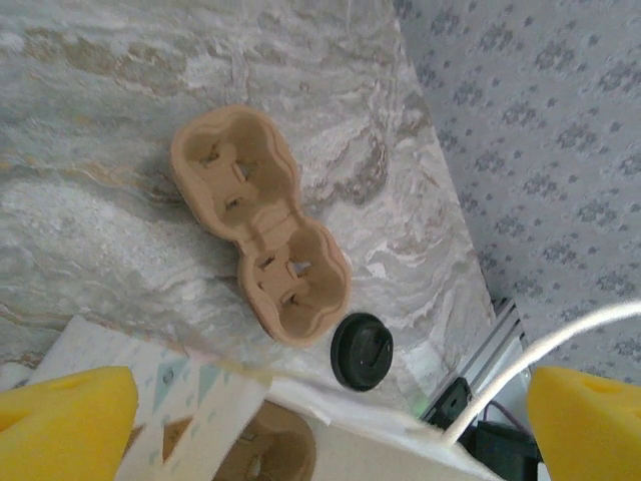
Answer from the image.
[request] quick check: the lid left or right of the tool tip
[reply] Right
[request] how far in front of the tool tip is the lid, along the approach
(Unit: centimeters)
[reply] 28.0 centimeters
